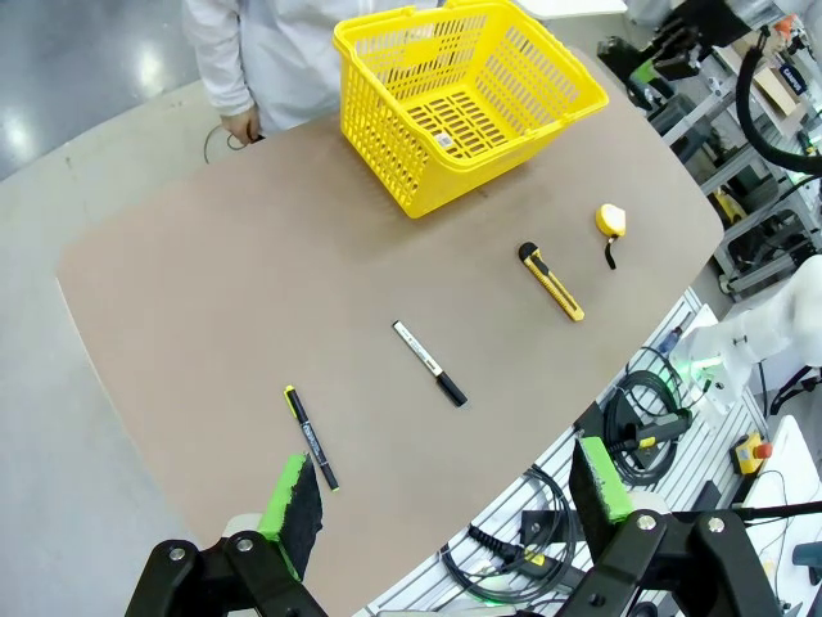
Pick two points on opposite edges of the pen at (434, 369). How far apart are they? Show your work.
True size ≈ 13.7 cm
Opposite edges: (395, 322), (463, 404)
Size in pixels = sqrt((463 - 395)^2 + (404 - 322)^2) = 107 px
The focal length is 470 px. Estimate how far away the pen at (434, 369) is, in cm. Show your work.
Depth = focal length * true size / size in pixels = 470 * 13.7 / 107 = 60.2 cm
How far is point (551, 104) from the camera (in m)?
0.681
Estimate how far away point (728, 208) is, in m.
2.116
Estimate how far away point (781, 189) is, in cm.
184.0
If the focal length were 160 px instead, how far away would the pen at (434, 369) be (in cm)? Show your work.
Depth = focal length * true size / size in pixels = 160 * 13.7 / 107 = 20.5 cm
